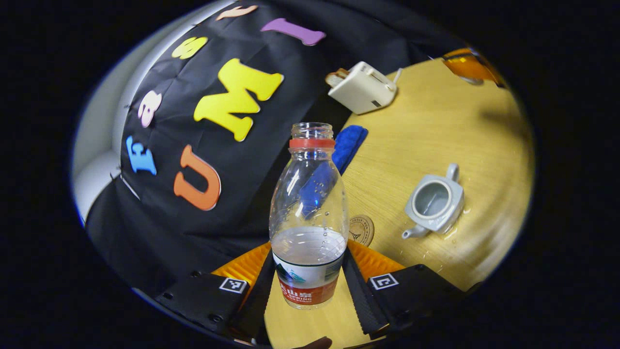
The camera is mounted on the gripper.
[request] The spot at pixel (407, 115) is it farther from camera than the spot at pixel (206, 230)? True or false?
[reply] false
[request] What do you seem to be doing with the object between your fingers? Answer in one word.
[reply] Grasping
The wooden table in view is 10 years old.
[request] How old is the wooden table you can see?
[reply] 10 years old
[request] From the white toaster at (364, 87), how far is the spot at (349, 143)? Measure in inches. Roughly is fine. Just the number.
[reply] 8
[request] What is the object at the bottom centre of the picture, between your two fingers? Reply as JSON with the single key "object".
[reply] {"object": "bottle"}
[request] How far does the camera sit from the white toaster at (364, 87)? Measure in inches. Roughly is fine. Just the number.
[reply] 14
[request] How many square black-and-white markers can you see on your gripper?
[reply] There are two markers on the gripper.
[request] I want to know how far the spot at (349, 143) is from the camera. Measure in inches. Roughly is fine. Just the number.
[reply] 17
